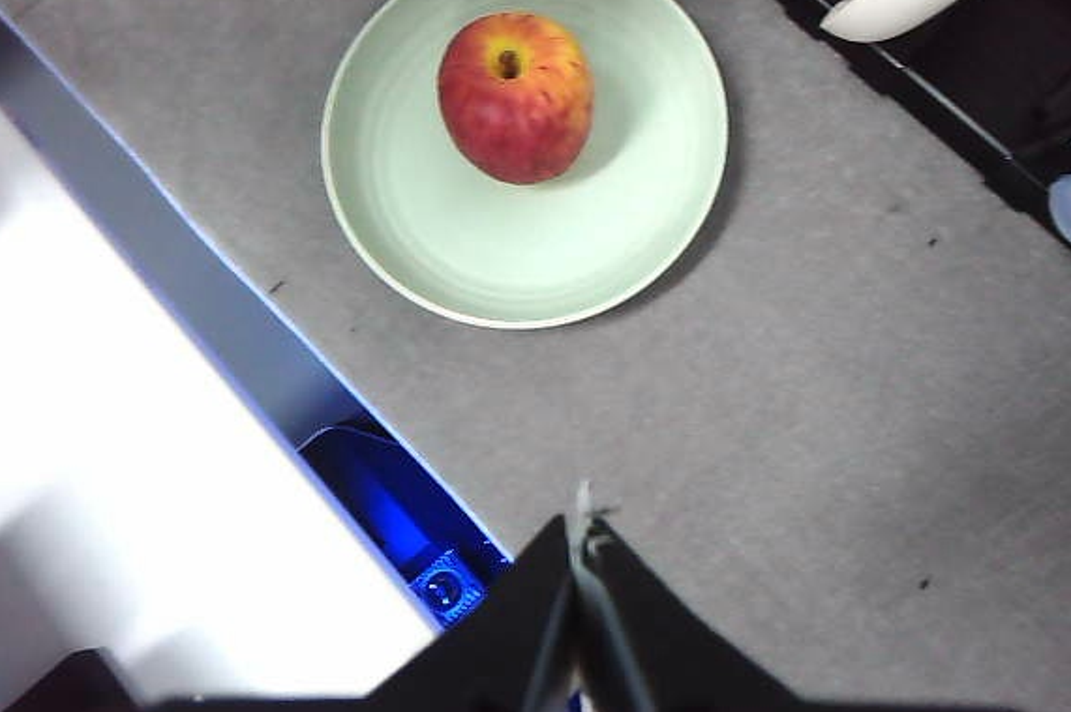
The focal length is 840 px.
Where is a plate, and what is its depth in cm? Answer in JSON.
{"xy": [486, 253], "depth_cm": 42.8}
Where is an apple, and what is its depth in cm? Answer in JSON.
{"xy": [516, 85], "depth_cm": 36.7}
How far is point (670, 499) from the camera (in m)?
0.41
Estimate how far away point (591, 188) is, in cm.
43.3
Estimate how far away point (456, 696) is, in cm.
7.8
